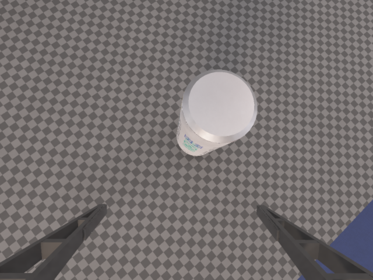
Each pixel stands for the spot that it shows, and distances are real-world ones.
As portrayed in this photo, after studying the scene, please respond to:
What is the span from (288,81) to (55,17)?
0.348m

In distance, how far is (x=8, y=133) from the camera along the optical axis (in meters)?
0.242

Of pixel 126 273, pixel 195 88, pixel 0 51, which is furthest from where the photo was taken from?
pixel 0 51

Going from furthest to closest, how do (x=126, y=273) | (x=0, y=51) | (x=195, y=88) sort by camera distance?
1. (x=0, y=51)
2. (x=126, y=273)
3. (x=195, y=88)

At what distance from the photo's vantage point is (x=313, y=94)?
0.933 feet

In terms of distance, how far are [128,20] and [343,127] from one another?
0.350 metres

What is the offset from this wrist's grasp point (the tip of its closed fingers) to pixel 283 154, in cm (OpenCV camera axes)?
(13.7, -2.7, 13.7)

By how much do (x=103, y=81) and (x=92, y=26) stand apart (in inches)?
3.35

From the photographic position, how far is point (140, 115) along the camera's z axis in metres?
0.259

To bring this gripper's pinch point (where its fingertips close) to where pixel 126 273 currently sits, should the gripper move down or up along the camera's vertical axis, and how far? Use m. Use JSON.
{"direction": "down", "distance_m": 0.113}

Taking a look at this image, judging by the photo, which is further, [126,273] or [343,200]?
[343,200]

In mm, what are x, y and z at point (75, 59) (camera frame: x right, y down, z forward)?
(-153, -110, 263)

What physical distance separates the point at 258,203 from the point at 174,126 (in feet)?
0.499

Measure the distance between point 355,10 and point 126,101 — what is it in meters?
0.396

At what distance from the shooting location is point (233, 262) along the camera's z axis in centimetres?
24.0

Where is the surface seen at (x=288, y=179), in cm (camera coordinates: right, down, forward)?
(13.9, 5.5, 26.2)

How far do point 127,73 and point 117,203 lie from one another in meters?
0.174

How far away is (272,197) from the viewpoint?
0.842ft

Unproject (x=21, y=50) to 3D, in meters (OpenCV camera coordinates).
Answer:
(-0.224, -0.121, 0.259)

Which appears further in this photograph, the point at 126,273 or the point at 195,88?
the point at 126,273

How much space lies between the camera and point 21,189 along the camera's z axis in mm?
233

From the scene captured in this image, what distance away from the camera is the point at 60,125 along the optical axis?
0.815ft

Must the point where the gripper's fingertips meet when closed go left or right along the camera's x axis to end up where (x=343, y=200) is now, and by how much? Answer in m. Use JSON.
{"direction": "right", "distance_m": 0.218}

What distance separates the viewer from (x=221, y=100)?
12.9 cm

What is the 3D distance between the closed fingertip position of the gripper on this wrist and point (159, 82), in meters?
0.191

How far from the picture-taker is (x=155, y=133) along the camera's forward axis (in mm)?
257
